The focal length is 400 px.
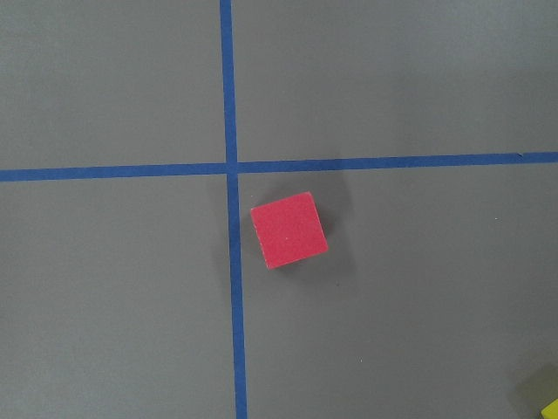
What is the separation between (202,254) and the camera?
14.07 inches

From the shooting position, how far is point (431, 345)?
36.9 centimetres

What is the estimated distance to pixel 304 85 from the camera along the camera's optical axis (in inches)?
14.20

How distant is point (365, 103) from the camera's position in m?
0.364

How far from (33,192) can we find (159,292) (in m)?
0.139

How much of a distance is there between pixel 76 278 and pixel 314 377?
0.227m

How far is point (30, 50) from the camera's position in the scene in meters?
0.348

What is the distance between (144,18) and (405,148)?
258mm

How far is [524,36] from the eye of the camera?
37.1 centimetres

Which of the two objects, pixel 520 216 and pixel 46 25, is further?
pixel 520 216

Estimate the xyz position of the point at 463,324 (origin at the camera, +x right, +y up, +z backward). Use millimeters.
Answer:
(169, -103, -370)

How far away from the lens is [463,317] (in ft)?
1.215

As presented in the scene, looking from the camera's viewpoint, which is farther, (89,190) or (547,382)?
(547,382)

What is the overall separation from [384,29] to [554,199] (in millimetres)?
223

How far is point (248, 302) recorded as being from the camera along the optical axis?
360mm

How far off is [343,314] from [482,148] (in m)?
0.198

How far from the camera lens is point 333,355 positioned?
0.365 m

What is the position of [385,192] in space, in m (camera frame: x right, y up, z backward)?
(0.096, 0.017, -0.366)

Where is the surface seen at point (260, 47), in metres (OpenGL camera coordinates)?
(-0.017, 0.145, -0.358)

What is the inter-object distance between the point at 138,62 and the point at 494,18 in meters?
0.325
